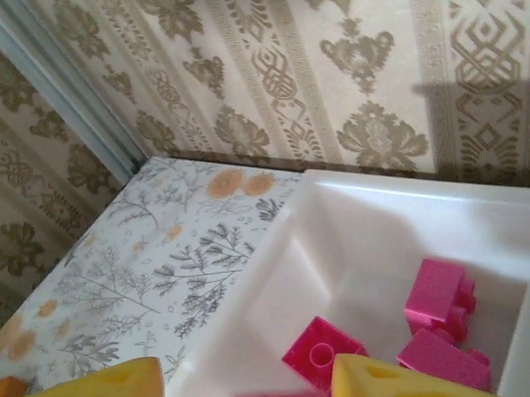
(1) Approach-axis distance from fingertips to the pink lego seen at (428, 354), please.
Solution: 6.1 cm
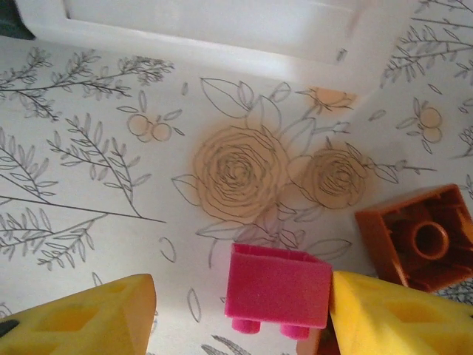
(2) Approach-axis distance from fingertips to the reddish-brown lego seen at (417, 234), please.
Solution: 1.9 cm
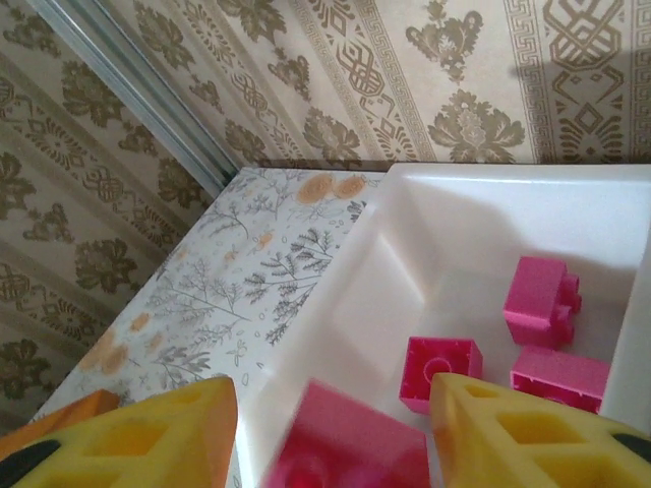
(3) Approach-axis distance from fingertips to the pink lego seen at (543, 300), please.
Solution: 7.3 cm
